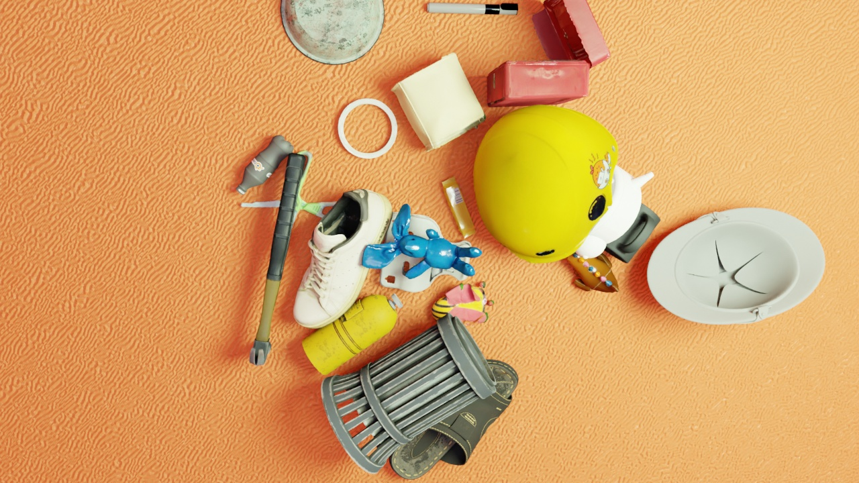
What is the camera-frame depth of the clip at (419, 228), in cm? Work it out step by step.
Opposite edges: (379, 276), (467, 276)
Physical span parallel to the image plane ≈ 14.1 cm
Span in pixels = 467 - 379 = 88 px
Focal length ≈ 620 px
Distance from the camera = focal length · physical span / span in pixels = 620 · 14.1 / 88 = 99.3 cm
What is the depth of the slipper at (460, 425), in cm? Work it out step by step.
Opposite edges: (406, 479), (516, 371)
Physical span parallel to the image plane ≈ 25.6 cm
Span in pixels = √((516 - 406)² + (479 - 371)²) = 154 px
Distance from the camera = focal length · physical span / span in pixels = 620 · 25.6 / 154 = 103.1 cm
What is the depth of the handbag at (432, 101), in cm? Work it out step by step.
Opposite edges: (422, 68), (459, 136)
Physical span parallel to the image plane ≈ 11.8 cm
Span in pixels = √((459 - 422)² + (136 - 68)²) = 77 px
Distance from the camera = focal length · physical span / span in pixels = 620 · 11.8 / 77 = 95.0 cm
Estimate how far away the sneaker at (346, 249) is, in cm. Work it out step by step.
Opposite edges: (368, 190), (307, 327)
Physical span parallel to the image plane ≈ 23.0 cm
Span in pixels = √((368 - 307)² + (327 - 190)²) = 150 px
Distance from the camera = focal length · physical span / span in pixels = 620 · 23.0 / 150 = 95.1 cm
